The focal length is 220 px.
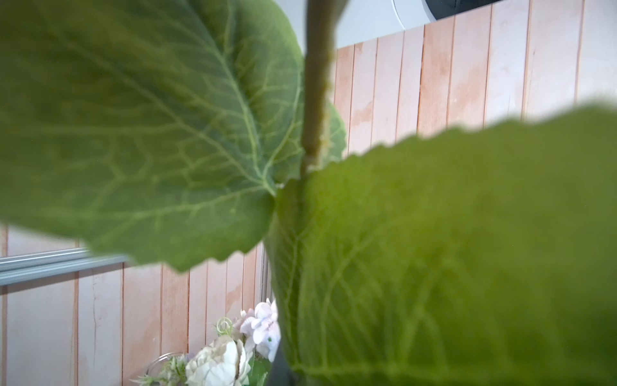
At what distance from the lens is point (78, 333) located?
1.249 ft

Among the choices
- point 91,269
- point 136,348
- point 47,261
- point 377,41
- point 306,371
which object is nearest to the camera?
point 306,371

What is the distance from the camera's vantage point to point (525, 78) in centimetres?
47.3

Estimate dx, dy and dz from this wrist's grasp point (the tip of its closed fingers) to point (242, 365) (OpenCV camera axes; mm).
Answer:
(-53, 88, 100)

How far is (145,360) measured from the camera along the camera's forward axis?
47.1 centimetres

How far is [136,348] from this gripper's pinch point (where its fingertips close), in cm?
56.2

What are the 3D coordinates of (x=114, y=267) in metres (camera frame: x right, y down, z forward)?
(-0.368, 0.124, 0.423)

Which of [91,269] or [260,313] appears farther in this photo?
[91,269]

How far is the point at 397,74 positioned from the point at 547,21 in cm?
29.2

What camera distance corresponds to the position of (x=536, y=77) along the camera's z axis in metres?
0.464

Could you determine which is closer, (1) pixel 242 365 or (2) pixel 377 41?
(1) pixel 242 365

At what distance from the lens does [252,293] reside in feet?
2.477

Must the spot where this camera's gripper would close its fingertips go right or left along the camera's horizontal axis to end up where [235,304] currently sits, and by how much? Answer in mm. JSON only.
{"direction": "left", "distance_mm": 212}

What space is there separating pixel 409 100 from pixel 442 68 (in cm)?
9.4

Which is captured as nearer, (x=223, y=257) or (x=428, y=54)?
(x=223, y=257)

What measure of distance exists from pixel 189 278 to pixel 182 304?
6.0cm

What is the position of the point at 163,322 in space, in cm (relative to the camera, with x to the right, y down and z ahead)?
(-32.4, 26.7, 50.3)

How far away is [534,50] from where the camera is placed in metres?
0.465

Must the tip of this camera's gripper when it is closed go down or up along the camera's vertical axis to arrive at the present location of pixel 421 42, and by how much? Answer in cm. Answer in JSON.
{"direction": "up", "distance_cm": 43.6}

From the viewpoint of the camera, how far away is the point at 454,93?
1.757 ft

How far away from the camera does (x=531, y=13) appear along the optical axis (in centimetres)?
46.8

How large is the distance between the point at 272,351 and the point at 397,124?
1.924 feet

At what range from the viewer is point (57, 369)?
1.177ft

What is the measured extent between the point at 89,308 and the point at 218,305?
0.973 feet

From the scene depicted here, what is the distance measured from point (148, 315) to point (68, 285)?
0.532ft

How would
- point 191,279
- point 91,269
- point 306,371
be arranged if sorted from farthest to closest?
point 191,279
point 91,269
point 306,371

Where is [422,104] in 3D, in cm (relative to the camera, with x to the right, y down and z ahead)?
(31.7, -23.4, 56.9)
